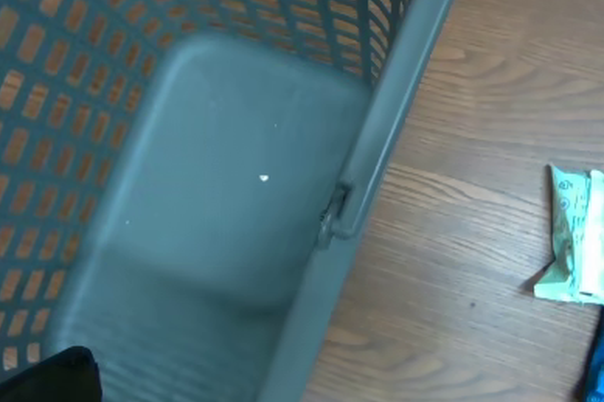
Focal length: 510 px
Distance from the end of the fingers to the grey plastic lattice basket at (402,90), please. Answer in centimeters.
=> 12.7
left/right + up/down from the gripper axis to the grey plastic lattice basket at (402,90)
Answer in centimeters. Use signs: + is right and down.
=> 1.8, -2.4
